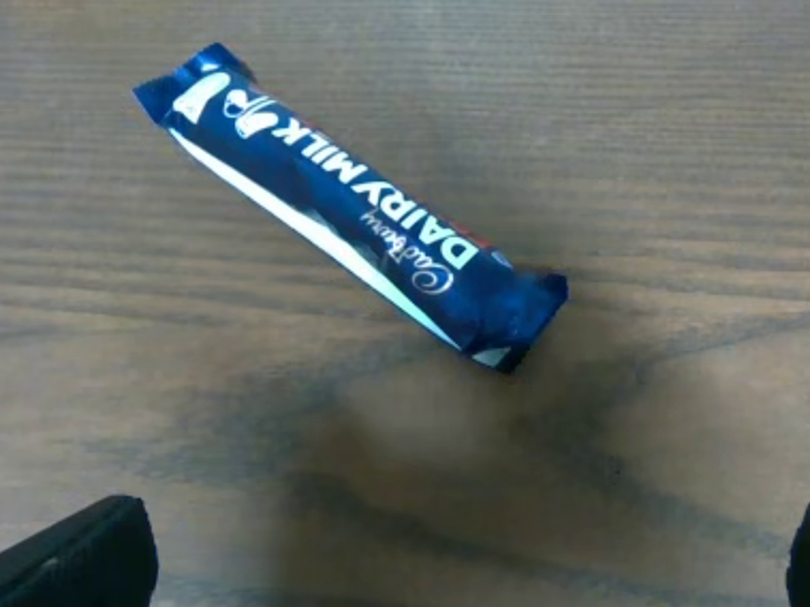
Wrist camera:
the blue chocolate bar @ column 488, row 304 ahead of fingertips along the gripper's axis (m): 0.10
